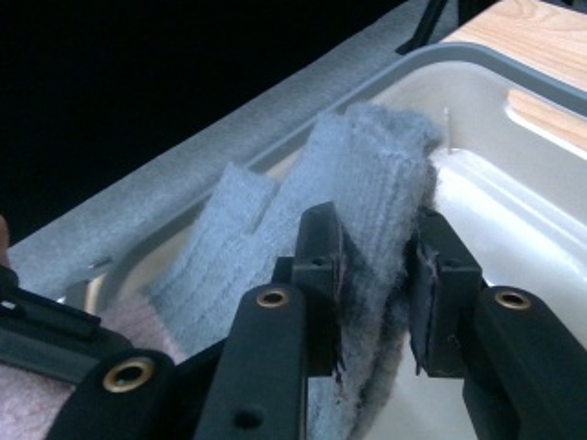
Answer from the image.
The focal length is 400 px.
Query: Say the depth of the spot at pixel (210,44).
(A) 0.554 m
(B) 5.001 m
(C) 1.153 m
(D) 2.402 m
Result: C
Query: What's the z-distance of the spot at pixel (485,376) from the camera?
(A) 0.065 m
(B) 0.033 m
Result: A
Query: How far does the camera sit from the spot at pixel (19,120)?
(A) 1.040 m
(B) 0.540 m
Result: A
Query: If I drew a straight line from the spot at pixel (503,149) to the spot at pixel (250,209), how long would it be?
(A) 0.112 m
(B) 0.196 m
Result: B
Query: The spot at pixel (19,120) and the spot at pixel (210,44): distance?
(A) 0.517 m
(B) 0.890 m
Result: A
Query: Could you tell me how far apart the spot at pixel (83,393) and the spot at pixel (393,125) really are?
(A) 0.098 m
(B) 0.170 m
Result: A
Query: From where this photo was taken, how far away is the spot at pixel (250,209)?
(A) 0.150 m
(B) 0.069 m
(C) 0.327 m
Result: A
